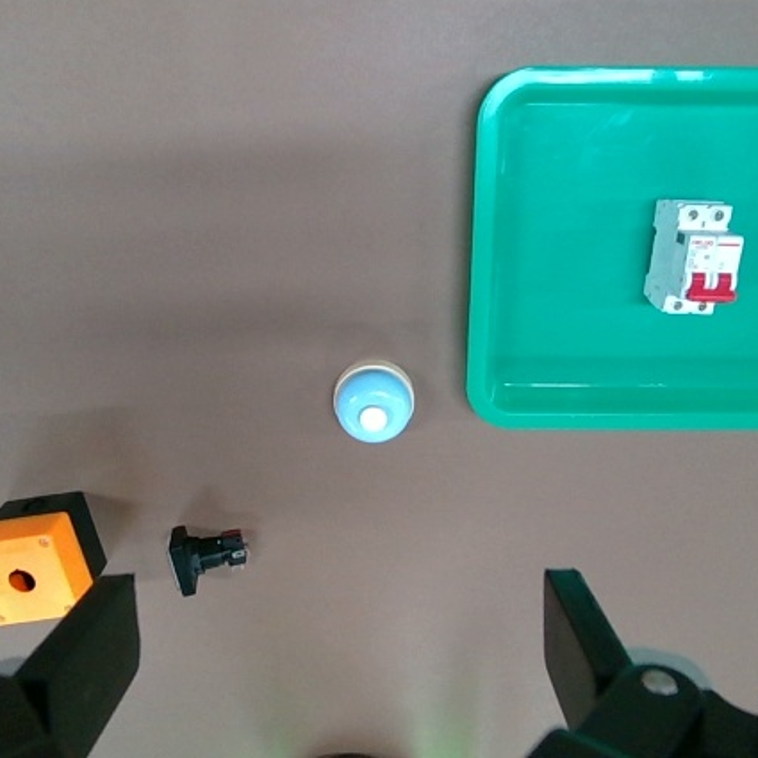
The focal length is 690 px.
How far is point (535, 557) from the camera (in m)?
0.61
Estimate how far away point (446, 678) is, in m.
0.65
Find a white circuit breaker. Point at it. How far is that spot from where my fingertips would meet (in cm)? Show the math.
Where the fingertips would meet: pixel (340, 584), depth ≈ 16.4 cm
White circuit breaker: pixel (696, 250), depth ≈ 45.2 cm
Ahead = object depth − fingertip depth = 45.2 − 16.4 = 28.8 cm
Right of the fingertips ≈ 21.5 cm
Down from the fingertips ≈ -11.4 cm
Straight-line distance = √(ahead² + right² + down²) = √(28.8² + 21.5² + (-11.4)²) = 37.7 cm
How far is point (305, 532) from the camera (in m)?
0.60
